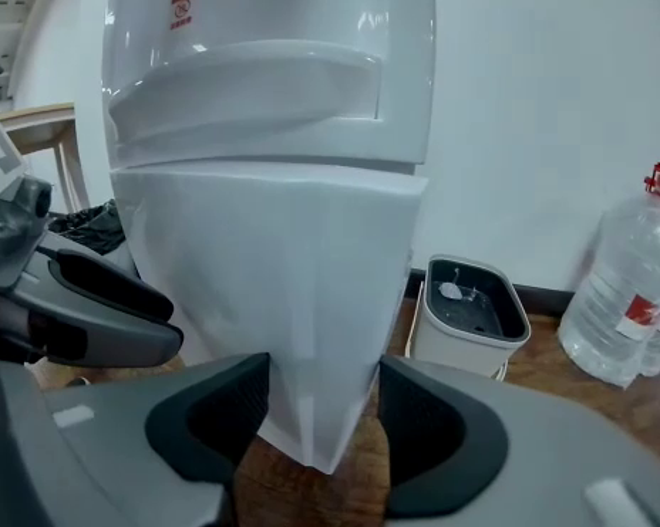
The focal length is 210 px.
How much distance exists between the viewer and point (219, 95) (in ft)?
0.30

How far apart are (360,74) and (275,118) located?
0.165 ft

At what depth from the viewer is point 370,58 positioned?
7.9cm

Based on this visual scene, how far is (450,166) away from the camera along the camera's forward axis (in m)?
0.40

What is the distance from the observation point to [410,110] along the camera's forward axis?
9.1 cm

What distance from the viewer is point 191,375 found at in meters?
0.06

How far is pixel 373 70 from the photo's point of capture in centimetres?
8.2

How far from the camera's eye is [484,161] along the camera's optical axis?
38.5 centimetres

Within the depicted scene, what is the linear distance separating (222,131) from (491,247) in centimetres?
59.6

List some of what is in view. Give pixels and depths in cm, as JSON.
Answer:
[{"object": "small white container", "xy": [475, 307], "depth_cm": 37.2}]

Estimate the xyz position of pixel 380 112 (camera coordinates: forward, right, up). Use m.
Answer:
(0.094, 0.026, 0.077)

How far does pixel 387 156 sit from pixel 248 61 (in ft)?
0.29

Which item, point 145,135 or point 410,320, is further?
point 410,320

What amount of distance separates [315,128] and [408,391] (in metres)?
0.13

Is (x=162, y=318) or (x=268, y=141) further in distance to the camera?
(x=162, y=318)

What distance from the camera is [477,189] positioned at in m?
0.41

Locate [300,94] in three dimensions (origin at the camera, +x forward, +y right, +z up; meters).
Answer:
(0.090, -0.015, 0.085)

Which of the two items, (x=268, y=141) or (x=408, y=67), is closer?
(x=408, y=67)
